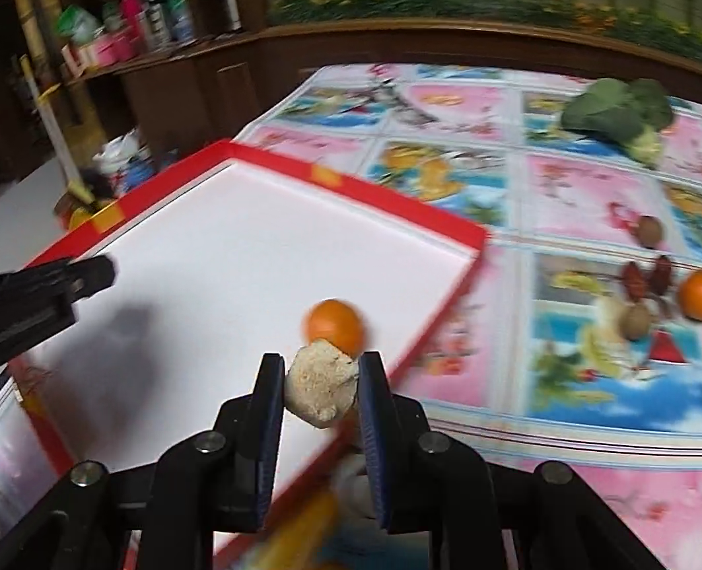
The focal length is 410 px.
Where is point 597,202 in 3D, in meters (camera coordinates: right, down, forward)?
(0.204, -0.064, 0.285)

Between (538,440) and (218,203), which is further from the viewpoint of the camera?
(218,203)

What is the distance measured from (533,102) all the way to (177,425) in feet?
1.55

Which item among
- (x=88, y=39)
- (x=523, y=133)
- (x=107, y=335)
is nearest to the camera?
(x=107, y=335)

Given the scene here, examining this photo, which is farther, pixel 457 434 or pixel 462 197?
pixel 462 197

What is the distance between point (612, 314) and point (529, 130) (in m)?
0.25

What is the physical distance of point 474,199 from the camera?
0.30 m

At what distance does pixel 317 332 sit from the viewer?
189mm

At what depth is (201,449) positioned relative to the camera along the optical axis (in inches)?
2.81

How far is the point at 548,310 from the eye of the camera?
0.713 feet

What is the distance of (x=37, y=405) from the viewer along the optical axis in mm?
167

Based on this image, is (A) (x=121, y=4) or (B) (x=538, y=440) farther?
(A) (x=121, y=4)

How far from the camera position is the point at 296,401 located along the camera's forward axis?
117 mm

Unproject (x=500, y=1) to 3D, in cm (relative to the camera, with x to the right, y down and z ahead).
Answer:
(46.2, -81.6, 92.2)

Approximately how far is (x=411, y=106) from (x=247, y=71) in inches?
41.04

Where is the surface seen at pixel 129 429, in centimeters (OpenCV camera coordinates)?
(-11.0, 7.5, 17.5)

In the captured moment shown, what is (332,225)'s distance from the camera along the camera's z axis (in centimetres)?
28.0

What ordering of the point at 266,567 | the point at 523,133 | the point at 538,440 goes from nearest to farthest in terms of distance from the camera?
the point at 266,567
the point at 538,440
the point at 523,133

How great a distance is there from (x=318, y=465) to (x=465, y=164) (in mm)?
283

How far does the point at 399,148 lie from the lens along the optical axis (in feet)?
1.22

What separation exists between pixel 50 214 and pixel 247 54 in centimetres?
164.5

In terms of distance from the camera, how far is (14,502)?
140 millimetres

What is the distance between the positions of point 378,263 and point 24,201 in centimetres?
300.2
